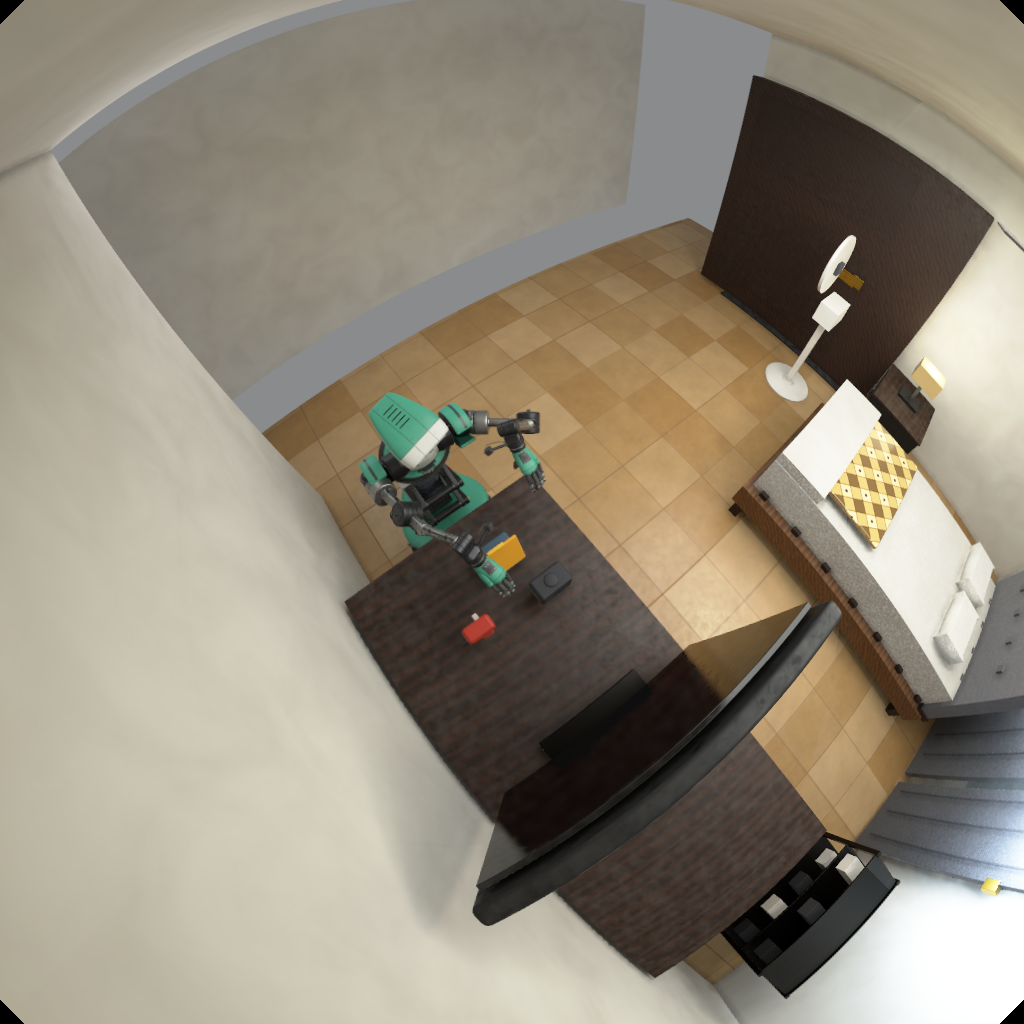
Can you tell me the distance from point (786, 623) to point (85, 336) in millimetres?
1672

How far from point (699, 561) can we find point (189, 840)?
2.702 m

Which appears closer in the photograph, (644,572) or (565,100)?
(644,572)

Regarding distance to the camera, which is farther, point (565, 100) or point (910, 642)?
point (565, 100)

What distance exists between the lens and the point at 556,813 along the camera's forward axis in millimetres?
693

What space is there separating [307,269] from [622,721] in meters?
3.720

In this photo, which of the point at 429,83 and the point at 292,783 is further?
the point at 429,83

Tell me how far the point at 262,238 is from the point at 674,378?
133.67 inches

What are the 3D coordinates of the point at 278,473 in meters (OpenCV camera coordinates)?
(-1.190, -0.196, 1.946)

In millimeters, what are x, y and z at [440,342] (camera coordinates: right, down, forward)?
(-597, -1415, 3335)

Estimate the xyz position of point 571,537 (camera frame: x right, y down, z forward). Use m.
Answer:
(0.237, 0.102, 1.688)

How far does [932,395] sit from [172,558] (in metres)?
3.947

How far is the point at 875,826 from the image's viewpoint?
1510 millimetres

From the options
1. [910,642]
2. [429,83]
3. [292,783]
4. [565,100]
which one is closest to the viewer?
[292,783]

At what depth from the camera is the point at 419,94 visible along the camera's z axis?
2.079m

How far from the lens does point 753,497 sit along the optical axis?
2.303 metres

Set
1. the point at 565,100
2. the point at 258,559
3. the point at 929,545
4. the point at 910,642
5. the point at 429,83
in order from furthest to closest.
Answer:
1. the point at 565,100
2. the point at 429,83
3. the point at 929,545
4. the point at 910,642
5. the point at 258,559

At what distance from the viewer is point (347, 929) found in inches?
14.27

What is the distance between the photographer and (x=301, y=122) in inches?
70.96

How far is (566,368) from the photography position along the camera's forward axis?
10.327ft

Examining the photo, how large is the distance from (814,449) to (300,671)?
8.522 feet

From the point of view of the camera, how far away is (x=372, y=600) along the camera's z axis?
63.86 inches

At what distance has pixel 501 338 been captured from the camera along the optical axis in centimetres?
331.3
